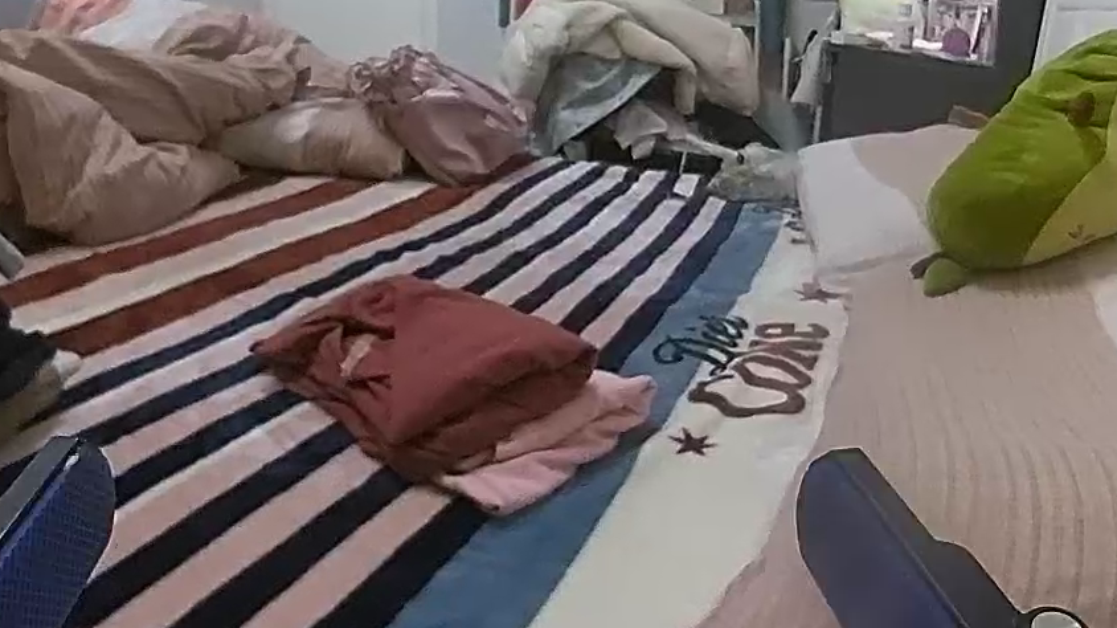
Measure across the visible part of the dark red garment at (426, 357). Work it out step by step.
True size ≈ 14.5 cm
Opposite edges: (358, 440), (477, 296)
Apparent size = sqrt((477 - 358)^2 + (440 - 296)^2) = 187 px
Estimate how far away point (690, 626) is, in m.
0.395
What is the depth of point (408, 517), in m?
0.499
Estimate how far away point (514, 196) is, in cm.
133.5
